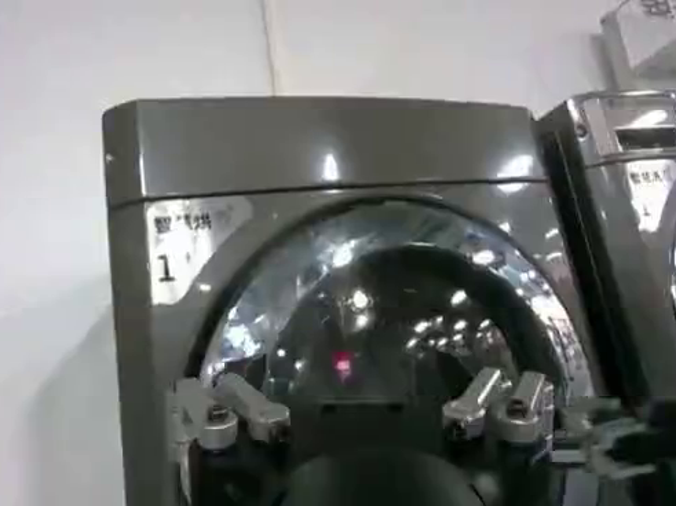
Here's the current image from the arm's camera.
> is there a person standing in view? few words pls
No, nobody in view.
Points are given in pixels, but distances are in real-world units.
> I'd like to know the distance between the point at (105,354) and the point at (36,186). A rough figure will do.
50 centimetres
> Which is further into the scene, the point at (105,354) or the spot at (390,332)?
the point at (105,354)
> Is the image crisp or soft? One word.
Soft
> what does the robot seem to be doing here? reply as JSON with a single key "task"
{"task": "working at the front of a laundry machine"}
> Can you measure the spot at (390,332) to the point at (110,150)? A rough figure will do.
43 centimetres
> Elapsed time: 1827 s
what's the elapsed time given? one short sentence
The elapsed time is 1827 s.
